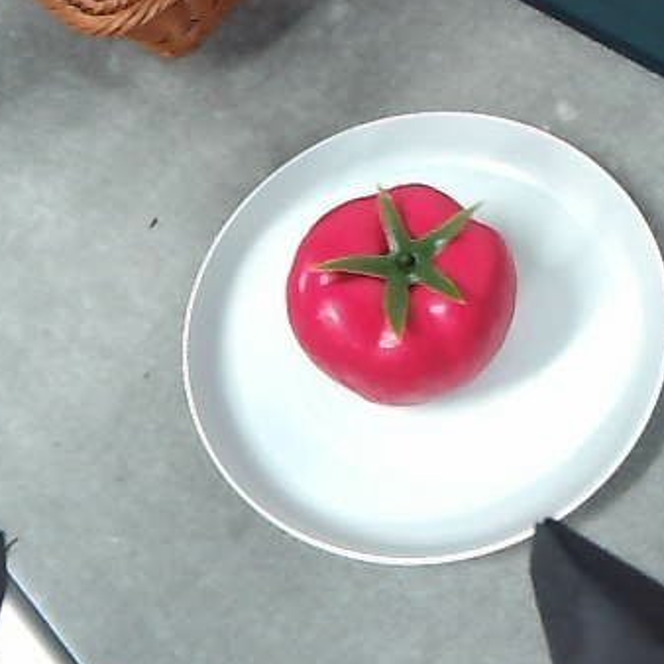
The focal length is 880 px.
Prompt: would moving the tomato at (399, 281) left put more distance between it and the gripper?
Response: nope

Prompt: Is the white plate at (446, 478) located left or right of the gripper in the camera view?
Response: right

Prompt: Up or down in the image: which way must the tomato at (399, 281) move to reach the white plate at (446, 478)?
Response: down

